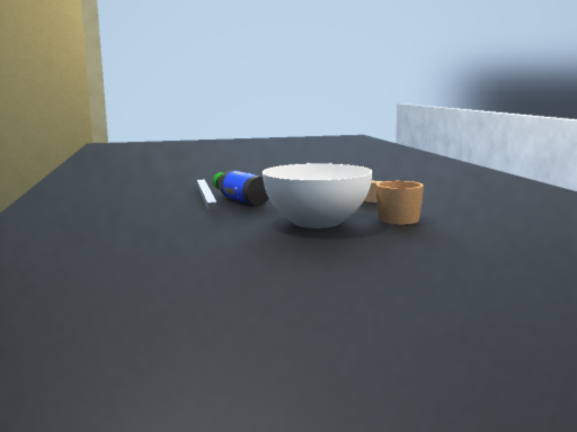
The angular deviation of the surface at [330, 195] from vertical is 14 degrees.
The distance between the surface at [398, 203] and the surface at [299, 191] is 14.8cm.
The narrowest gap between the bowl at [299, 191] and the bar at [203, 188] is 11.5cm.
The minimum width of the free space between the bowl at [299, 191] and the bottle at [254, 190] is 7.8cm.
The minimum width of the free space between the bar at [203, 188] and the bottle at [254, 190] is 0.9cm.
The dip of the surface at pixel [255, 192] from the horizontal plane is 90 degrees.
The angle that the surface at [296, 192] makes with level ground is 78 degrees.
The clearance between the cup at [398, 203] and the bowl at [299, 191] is 1.2cm.
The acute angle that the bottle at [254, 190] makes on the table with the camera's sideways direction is 54 degrees.
